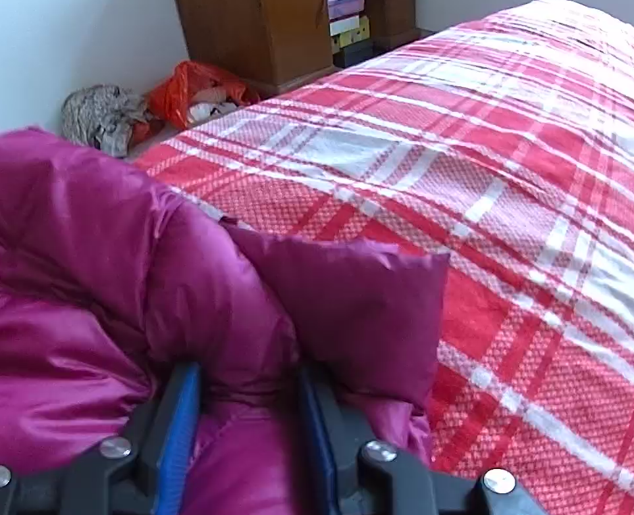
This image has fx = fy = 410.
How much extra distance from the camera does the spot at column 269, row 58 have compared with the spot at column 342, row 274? 124.4 cm
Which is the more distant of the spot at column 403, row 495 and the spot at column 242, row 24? The spot at column 242, row 24
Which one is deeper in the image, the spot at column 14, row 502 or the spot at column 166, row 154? The spot at column 166, row 154
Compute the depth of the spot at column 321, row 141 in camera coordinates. 24.5 cm
